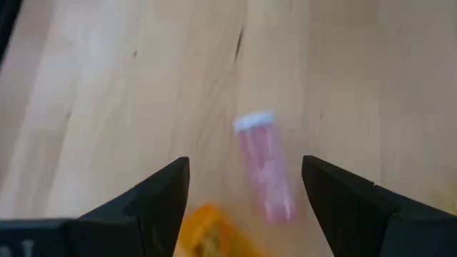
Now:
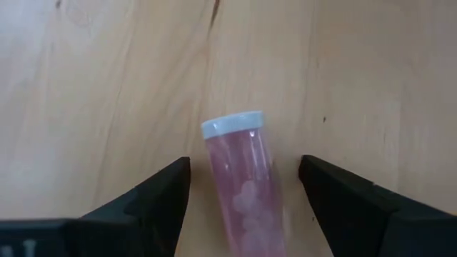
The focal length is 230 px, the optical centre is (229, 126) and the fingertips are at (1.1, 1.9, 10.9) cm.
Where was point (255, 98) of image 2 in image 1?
[270, 104]
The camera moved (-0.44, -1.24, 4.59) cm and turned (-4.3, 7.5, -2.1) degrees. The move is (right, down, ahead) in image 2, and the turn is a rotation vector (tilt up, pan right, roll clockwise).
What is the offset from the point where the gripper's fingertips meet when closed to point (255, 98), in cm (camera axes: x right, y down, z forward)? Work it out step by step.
In image 1: (270, 104)
Lens distortion: small
Without the rotation = (270, 104) rotated by (4.3, -7.5, 2.1) degrees = (241, 88)
Parallax in x = 241 - 255 = -14 px
Pixels from centre = 241 - 229 = 12 px
Depth = (focal length * move right - pixels from centre * move ahead) / parallax = (230 * (-0.44) - 12 * 4.59) / (-14) = (-101.2 - 55.08) / (-14) = -156.28 / (-14) = 11.2 cm
Right of the camera = (x - centre x) * depth / focal length = (255 - 229) * 11.2 / 230 = 1.3 cm
Down from the camera = (y - centre y) * depth / focal length = (98 - 126) * 11.2 / 230 = -1.4 cm
From the fingertips = (right, down, depth) - fingertips = (1.3, -1.4, 11.2) - (1.1, 1.9, 10.9) = (0.2, -3.3, 0.3) cm
Between the fingers? no
